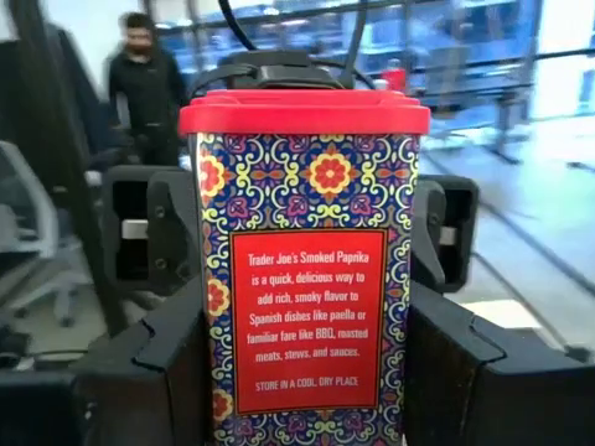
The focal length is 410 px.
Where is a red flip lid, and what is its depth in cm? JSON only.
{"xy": [289, 112], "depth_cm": 7.1}
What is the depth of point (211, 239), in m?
0.075
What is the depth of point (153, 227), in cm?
19.1
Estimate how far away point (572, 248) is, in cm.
266.7
